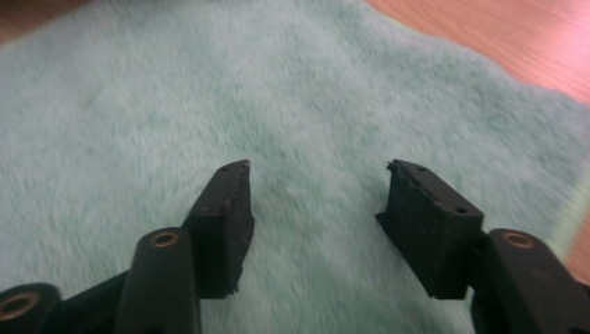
Seen from the camera, the blurred cloth at 209,89 lies further off than the surface at 221,181 by about 59 millimeters.
The distance separating the surface at 38,249 and the blurred cloth at 209,89 is roughly 87 millimeters.
Going straight from the surface at 420,311 to the surface at 202,308 covers 58 millimeters.
distance from the surface at 400,60 to the surface at 221,181 is roughly 114 millimeters
The distance between the lens and the surface at 35,39 is 158 millimeters.
Between the surface at 400,60 and the surface at 38,249, the lens is nearest to the surface at 38,249.
The depth of the surface at 305,235 is 90 millimeters.
The 3D distance between the surface at 305,235 and the surface at 35,39 comes to 178 millimeters.
